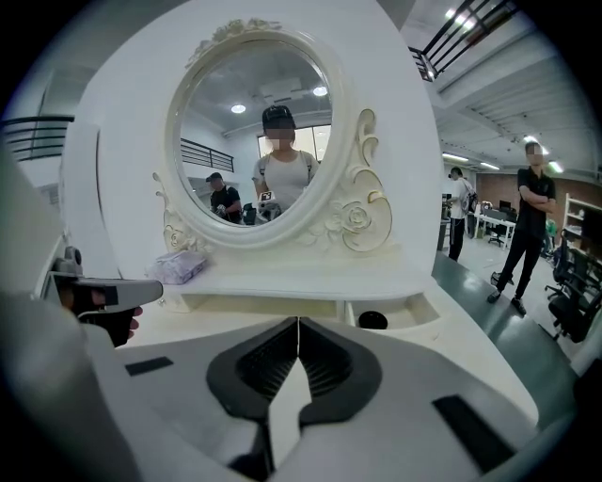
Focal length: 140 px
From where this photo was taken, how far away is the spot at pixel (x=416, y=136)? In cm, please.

approx. 23.0 cm

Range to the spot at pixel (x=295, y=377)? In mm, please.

approx. 160 mm

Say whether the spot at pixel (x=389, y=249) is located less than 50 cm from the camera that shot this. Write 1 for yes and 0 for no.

1

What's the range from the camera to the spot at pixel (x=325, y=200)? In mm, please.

approx. 275 mm

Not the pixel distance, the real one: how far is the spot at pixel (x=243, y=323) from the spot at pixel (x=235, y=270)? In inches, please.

approx. 5.1 in

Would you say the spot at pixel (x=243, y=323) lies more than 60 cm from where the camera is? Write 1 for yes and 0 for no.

0

